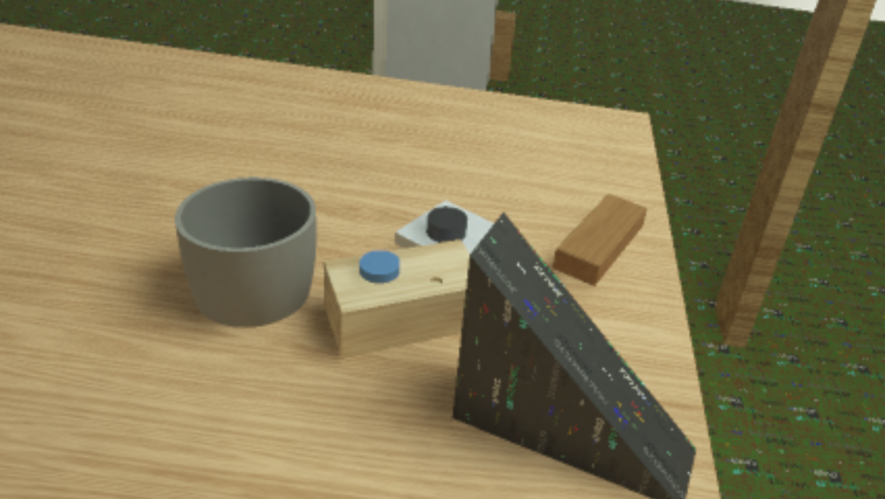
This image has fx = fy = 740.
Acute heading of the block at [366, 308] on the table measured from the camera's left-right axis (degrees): 19
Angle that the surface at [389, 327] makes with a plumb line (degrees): 0
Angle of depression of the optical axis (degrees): 36
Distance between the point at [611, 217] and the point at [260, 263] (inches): 11
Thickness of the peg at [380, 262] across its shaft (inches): 1
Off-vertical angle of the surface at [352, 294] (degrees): 90
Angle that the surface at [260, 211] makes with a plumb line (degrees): 3
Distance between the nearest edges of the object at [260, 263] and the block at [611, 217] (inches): 7
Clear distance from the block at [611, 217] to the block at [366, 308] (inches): 3
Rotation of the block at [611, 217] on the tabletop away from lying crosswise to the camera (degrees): 56
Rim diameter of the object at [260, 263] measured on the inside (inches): 3
